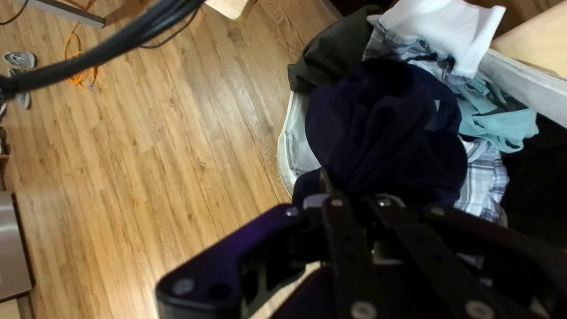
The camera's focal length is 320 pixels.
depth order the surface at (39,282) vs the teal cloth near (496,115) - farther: the surface at (39,282)
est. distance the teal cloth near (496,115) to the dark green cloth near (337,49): 210 millimetres
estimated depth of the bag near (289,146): 476 millimetres
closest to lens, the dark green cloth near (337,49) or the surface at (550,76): the surface at (550,76)
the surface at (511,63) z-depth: 295 millimetres
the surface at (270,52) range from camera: 1347 millimetres
